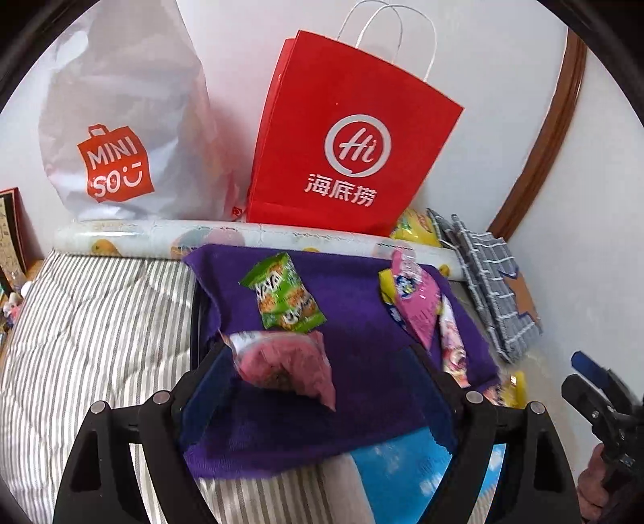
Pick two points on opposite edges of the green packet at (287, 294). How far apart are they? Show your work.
Real span ~ 4.7 cm
Opposite edges: (259, 311), (304, 285)
Span in the image = sqrt((304 - 259)**2 + (311 - 285)**2) = 52 px
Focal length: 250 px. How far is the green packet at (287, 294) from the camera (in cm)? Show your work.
Distance = focal length * real span / span in the image = 250 * 4.7 / 52 = 22.6 cm
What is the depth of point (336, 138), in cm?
25.3
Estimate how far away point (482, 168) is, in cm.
45.8
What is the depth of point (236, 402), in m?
0.17
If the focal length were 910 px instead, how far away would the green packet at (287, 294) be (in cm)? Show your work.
Distance = focal length * real span / span in the image = 910 * 4.7 / 52 = 82.2 cm
